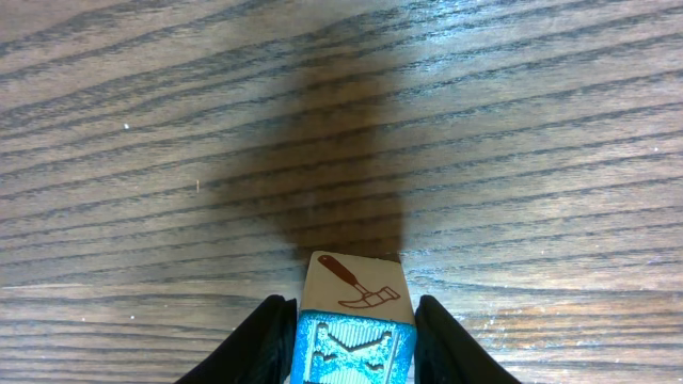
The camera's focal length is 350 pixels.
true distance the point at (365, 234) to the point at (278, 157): 3.7 centimetres
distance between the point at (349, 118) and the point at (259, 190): 3.6 centimetres
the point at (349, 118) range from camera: 10.0 centimetres
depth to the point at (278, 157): 10.5 centimetres
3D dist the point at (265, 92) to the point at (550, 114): 8.1 centimetres
